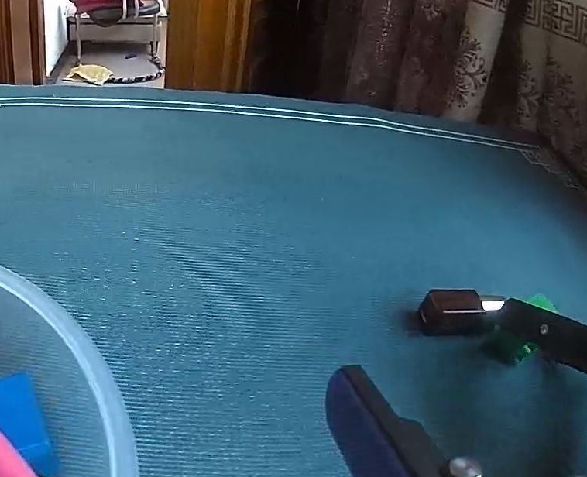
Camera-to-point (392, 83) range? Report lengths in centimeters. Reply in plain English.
Estimated at 68.3 cm.
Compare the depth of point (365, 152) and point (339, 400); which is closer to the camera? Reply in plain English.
The nearer one is point (339, 400).
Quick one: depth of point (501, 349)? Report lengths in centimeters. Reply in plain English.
I'd say 26.5 cm.
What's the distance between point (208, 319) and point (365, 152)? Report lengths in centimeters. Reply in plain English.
Roughly 24.8 cm in a straight line.
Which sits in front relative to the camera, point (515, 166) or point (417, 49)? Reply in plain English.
Point (515, 166), I think.
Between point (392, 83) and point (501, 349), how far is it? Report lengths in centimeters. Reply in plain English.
My estimate is 51.0 cm.
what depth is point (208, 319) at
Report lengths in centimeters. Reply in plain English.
Around 23.7 cm.
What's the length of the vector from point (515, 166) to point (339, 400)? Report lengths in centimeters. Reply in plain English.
The distance is about 47.5 cm.
